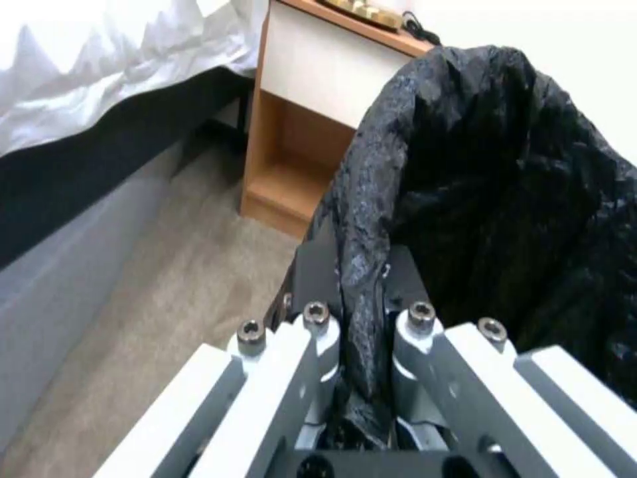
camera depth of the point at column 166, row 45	17.9in
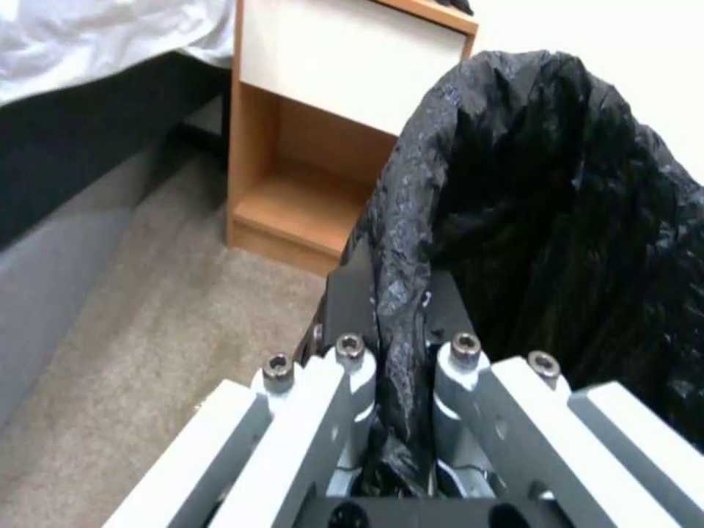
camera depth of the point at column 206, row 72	28.4in
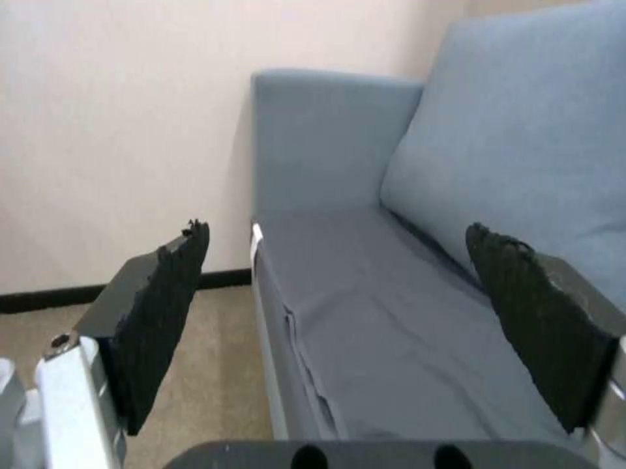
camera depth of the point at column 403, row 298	23.1in
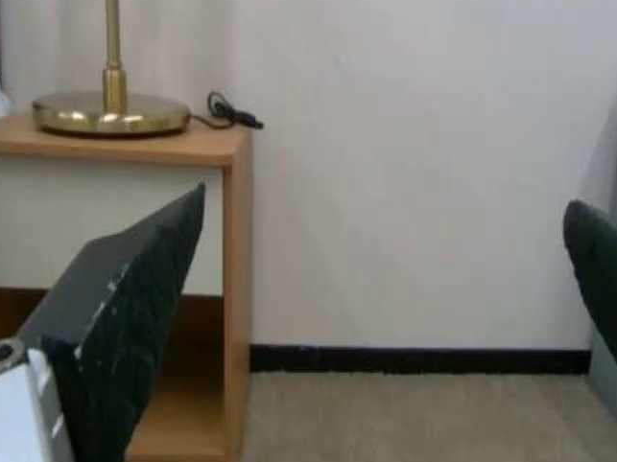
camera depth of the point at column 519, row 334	42.9in
